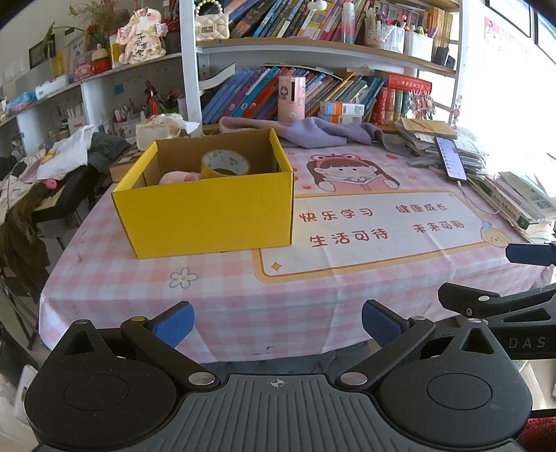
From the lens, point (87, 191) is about 58.1 centimeters away.
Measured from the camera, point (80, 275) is 32.2 centimeters away.
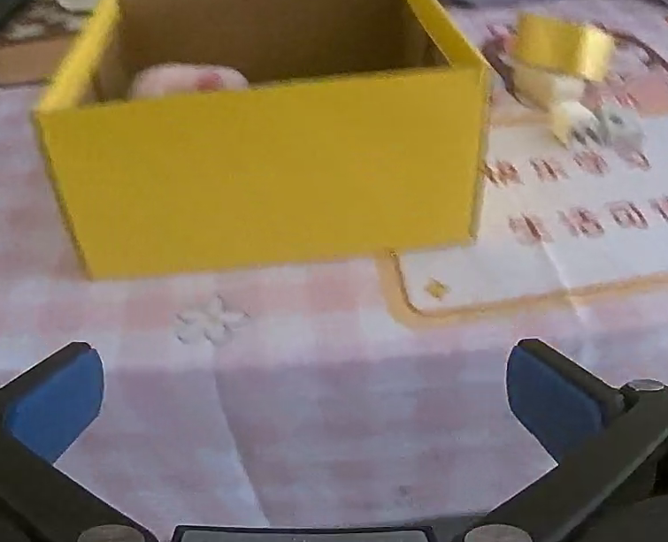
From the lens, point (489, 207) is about 42.7 centimeters away.
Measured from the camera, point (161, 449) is 37.7 centimeters away.
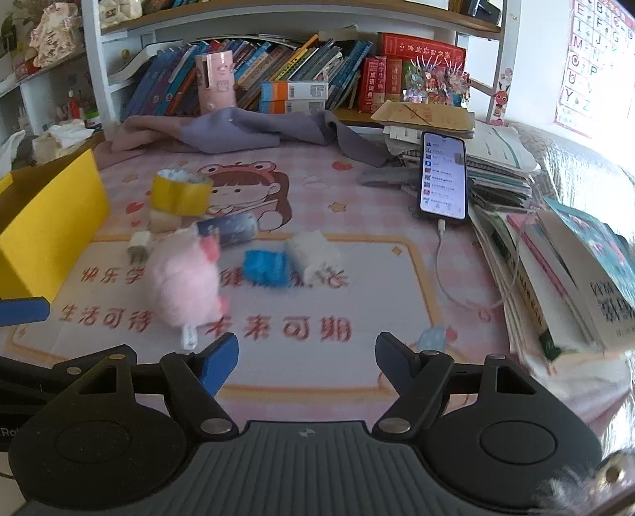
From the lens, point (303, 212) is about 41.4 centimeters away.
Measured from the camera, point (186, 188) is 35.2 centimeters away.
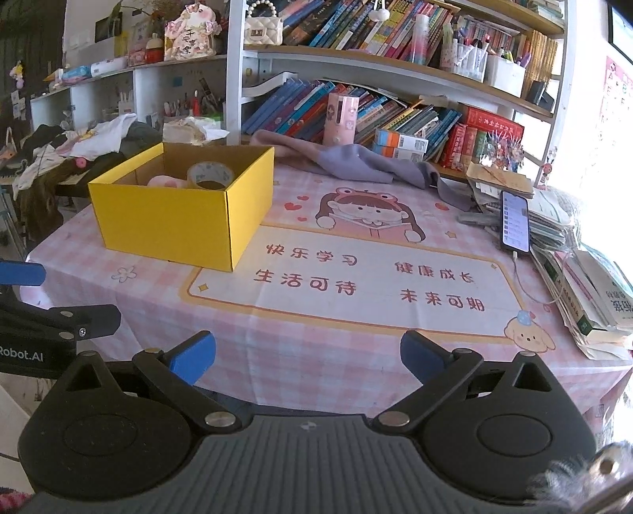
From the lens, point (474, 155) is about 79.7 centimeters away.
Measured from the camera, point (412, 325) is 34.4 centimeters away.
